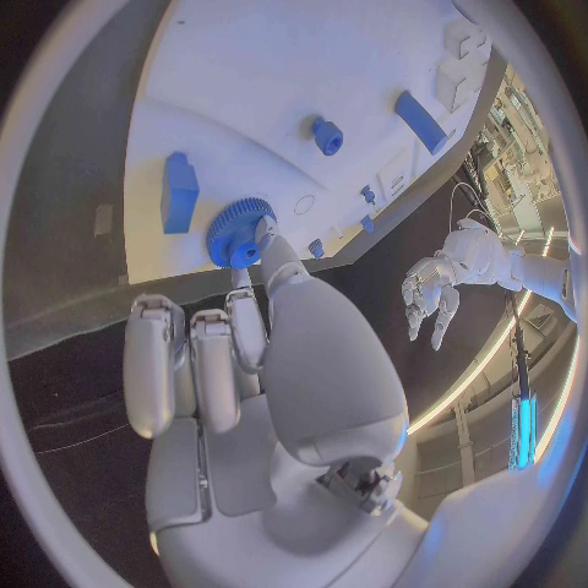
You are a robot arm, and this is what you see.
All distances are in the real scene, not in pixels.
A straight line from the spot at pixel (232,175) to the spot at pixel (391,161) would be 0.188 m long.
The spot at pixel (391,161) lies at roughly 0.154 m from the camera.
The estimated depth of the spot at pixel (218,208) from the camera is 0.102 m.
The Euclidean distance from the spot at pixel (328,207) to the spot at pixel (170,271) measures 0.178 m.
Of the pair the spot at pixel (232,175) and the spot at pixel (377,161), the one farther out is the spot at pixel (377,161).
The distance from the camera to the spot at pixel (328,207) is 0.187 m.
Of the spot at pixel (170,271) and the spot at pixel (353,218), the camera is closer to the spot at pixel (170,271).
